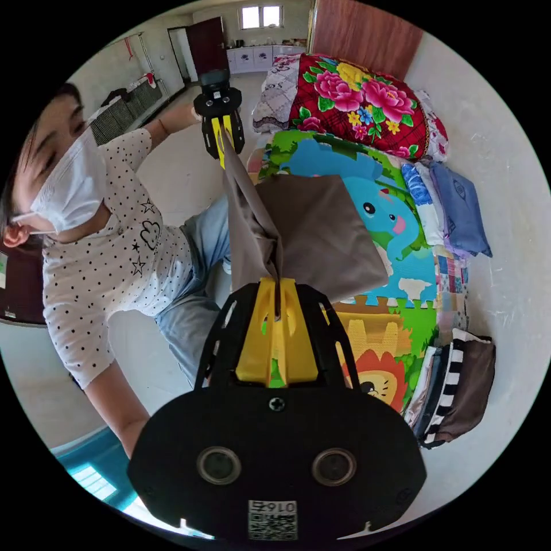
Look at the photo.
Between the point at (222, 278) and the point at (403, 235), the one closer to the camera is the point at (403, 235).
In the real scene, the point at (222, 278) and the point at (403, 235) are separated by 95.3 cm, point to point.
The distance of the point at (256, 159) from the point at (408, 194) is about 62.1 cm.
Measured in 3D, the distance from the point at (147, 179) to the point at (197, 170) is 61.6 cm.
